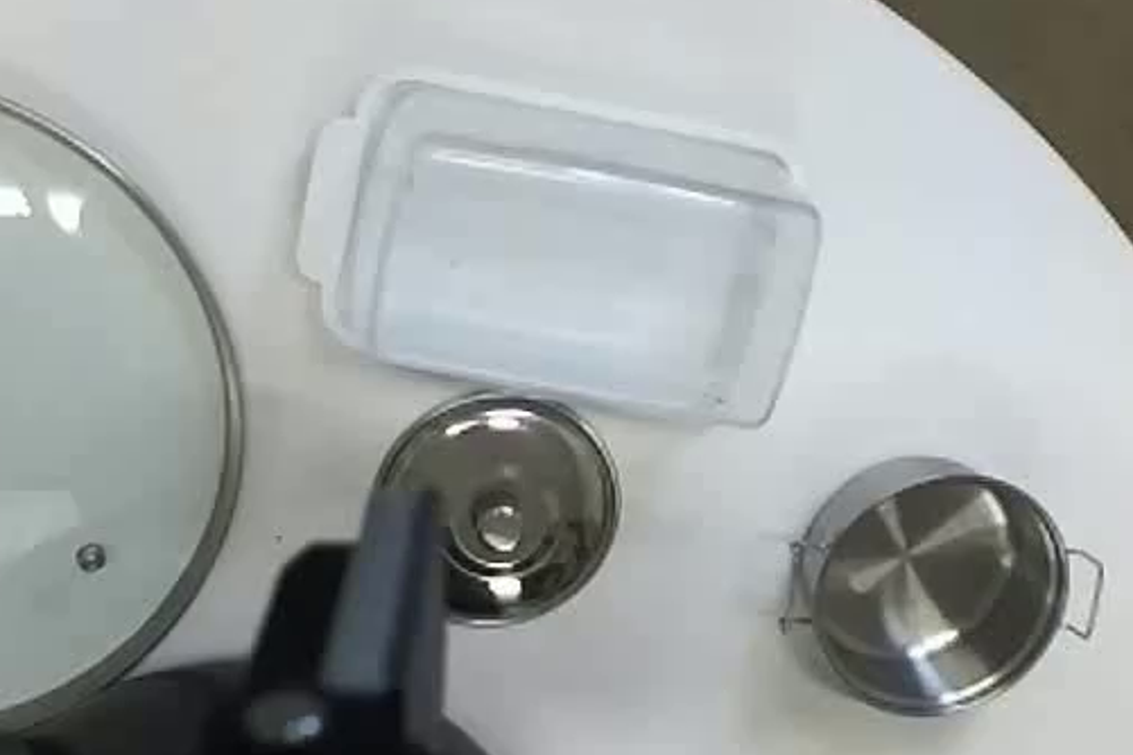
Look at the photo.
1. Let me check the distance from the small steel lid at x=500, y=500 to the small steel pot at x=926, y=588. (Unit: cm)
Approximately 15.3 cm.
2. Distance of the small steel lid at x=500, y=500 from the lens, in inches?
Approximately 23.3 in.
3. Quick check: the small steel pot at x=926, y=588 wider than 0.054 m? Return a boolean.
True
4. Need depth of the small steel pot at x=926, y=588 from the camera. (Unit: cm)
Approximately 58.2 cm.
